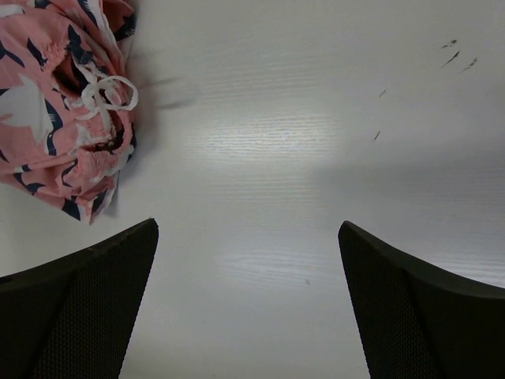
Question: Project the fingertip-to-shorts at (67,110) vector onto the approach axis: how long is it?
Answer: 21 centimetres

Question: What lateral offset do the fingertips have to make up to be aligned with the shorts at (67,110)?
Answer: left 21 centimetres

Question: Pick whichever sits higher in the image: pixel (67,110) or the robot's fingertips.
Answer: pixel (67,110)

